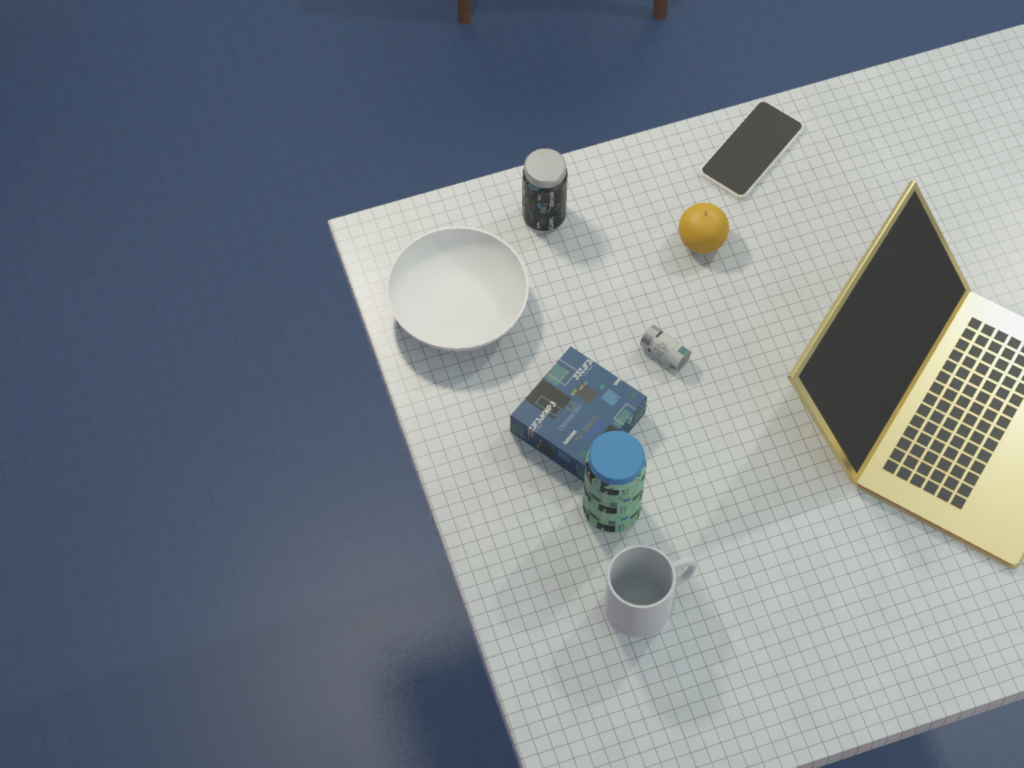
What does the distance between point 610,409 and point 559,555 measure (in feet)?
0.654

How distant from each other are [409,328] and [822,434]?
55.6 centimetres

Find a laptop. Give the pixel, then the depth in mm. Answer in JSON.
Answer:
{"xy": [923, 387], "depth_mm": 2792}

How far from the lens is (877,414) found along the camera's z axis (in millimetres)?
2740

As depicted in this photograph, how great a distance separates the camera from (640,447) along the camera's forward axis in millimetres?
2595

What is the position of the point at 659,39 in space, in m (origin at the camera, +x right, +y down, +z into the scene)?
(0.285, -0.667, 4.163)

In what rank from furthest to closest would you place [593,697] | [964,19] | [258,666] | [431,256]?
[964,19], [258,666], [431,256], [593,697]

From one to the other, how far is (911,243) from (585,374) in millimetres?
449

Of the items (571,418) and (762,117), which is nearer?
(571,418)

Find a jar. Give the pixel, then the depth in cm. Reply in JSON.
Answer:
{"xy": [614, 482], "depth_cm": 257.9}

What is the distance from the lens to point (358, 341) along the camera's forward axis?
3839 mm

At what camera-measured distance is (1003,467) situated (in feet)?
8.978

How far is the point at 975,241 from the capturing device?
2.914m

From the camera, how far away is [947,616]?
2.651 metres

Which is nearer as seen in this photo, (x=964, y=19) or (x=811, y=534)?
(x=811, y=534)

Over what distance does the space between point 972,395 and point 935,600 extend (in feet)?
0.954

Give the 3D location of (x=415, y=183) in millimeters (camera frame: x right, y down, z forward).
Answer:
(-180, -373, 4002)

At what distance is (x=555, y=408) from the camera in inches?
107.82

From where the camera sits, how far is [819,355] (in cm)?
263.7
